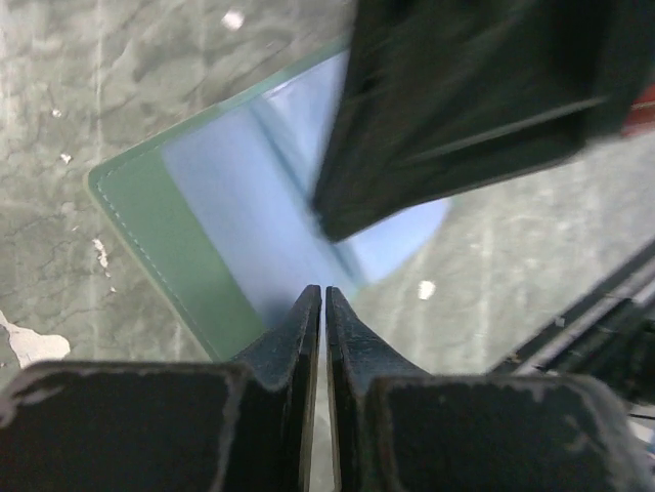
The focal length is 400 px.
Say which is more distant from the camera: the spot at (628, 34) or the spot at (43, 188).

The spot at (43, 188).

Say which is more distant from the camera: the spot at (529, 282) or the spot at (330, 197).

The spot at (529, 282).

Say which is more distant from the camera: the spot at (221, 123) or the spot at (568, 369).

The spot at (568, 369).

